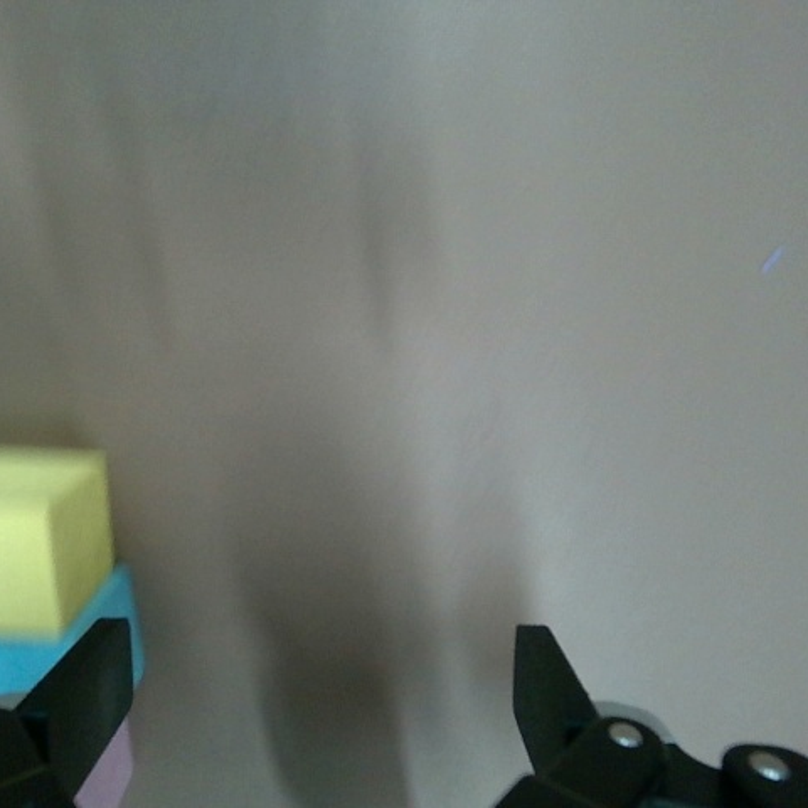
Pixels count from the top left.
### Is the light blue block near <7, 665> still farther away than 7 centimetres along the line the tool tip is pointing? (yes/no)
Yes.

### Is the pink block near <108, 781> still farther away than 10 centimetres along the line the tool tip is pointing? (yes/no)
Yes.

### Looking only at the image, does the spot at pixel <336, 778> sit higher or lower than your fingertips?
Lower.

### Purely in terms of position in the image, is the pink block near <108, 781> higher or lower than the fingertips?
Lower.

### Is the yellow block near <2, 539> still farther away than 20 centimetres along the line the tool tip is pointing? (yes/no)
No.

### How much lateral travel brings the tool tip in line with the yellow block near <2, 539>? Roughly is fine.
Left: 14 centimetres.

